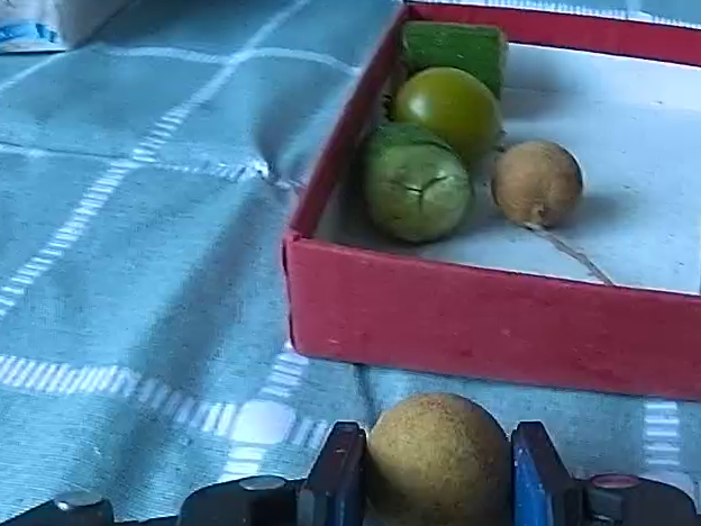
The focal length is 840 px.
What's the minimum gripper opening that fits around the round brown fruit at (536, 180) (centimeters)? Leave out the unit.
2.7

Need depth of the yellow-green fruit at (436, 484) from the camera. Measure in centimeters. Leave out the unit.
13.0

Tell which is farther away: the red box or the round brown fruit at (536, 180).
round brown fruit

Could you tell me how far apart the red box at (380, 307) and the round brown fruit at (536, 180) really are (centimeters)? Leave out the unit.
7.5

